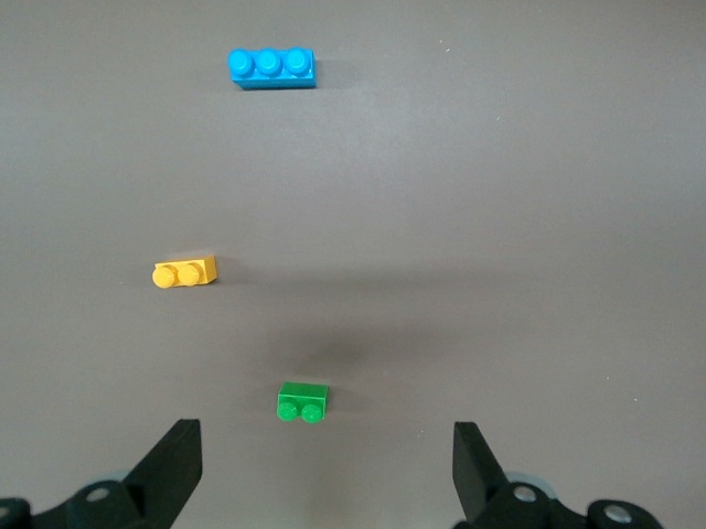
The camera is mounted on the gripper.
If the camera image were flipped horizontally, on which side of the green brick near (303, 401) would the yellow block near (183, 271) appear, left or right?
Right.

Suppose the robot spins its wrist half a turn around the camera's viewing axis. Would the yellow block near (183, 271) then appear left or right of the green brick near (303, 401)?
Right.

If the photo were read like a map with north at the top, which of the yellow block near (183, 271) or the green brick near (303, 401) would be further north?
The yellow block.

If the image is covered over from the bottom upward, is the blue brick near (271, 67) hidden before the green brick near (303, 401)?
No.

